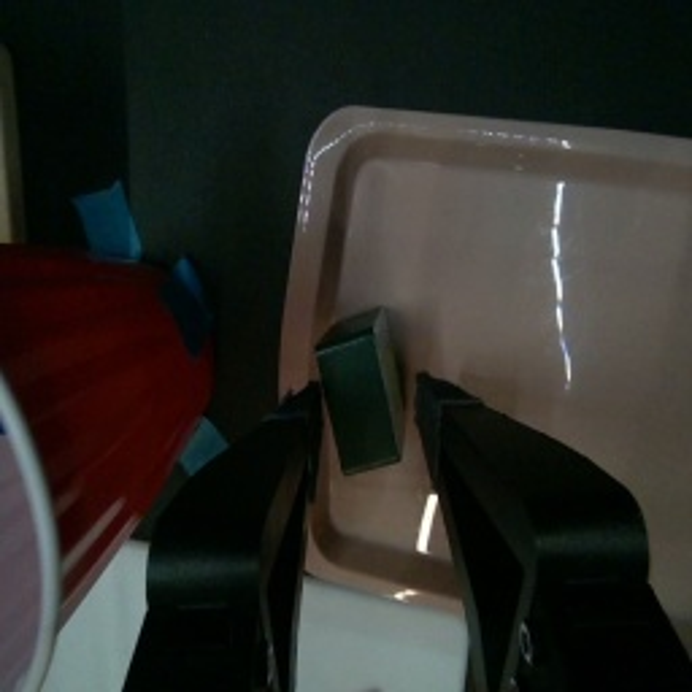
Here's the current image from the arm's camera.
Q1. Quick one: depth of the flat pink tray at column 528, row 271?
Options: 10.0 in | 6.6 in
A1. 6.6 in

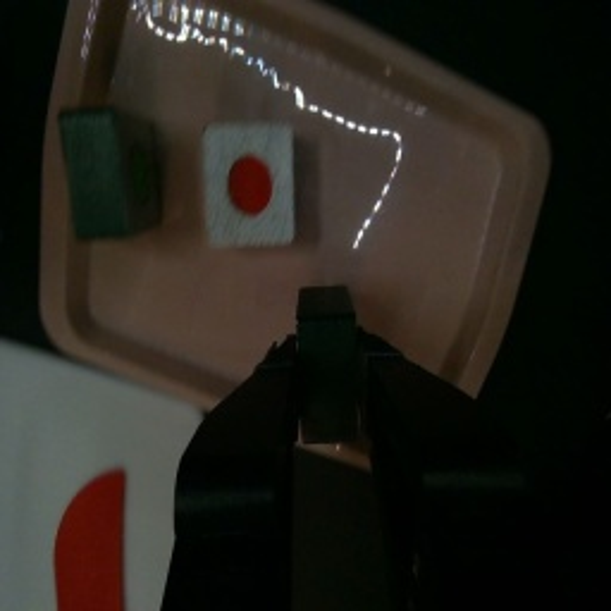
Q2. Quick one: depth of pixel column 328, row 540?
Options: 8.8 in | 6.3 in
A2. 8.8 in

